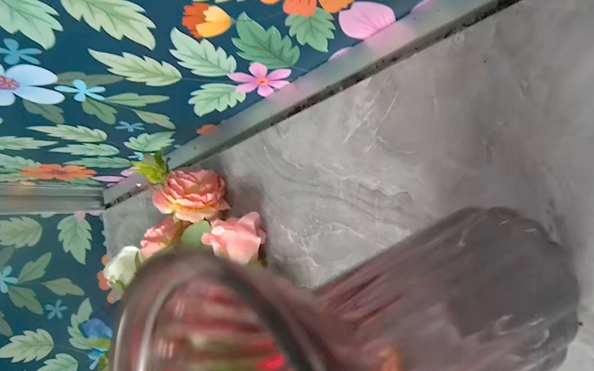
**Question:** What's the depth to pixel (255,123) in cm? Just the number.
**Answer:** 41.5

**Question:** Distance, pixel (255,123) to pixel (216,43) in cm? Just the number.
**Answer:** 10.9

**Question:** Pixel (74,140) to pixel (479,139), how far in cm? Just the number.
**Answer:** 40.1

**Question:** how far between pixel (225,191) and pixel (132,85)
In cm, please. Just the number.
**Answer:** 13.0

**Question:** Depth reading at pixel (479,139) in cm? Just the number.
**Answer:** 25.8

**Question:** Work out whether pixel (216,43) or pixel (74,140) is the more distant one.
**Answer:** pixel (74,140)

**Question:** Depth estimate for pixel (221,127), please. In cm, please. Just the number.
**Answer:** 44.7

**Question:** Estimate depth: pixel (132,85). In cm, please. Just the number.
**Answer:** 36.3

